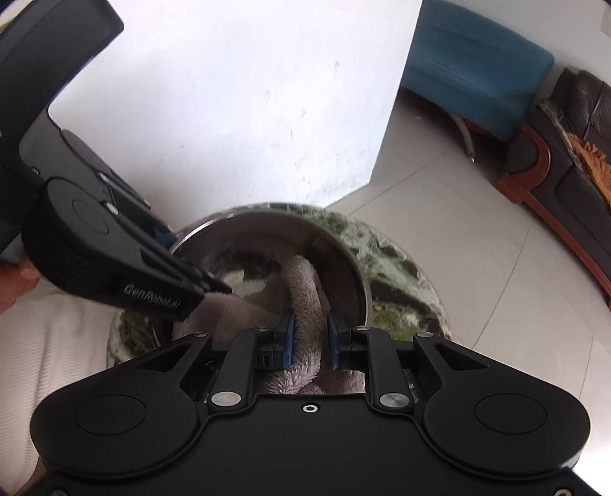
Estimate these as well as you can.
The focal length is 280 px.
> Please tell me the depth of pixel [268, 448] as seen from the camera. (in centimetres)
4.3 cm
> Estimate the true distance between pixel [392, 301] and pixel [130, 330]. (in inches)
8.7 in
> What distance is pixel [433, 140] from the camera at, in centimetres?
143.1 cm
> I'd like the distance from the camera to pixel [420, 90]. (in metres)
1.418 m
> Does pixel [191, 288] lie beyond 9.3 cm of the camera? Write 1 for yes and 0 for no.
1
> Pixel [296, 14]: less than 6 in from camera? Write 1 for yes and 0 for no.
0
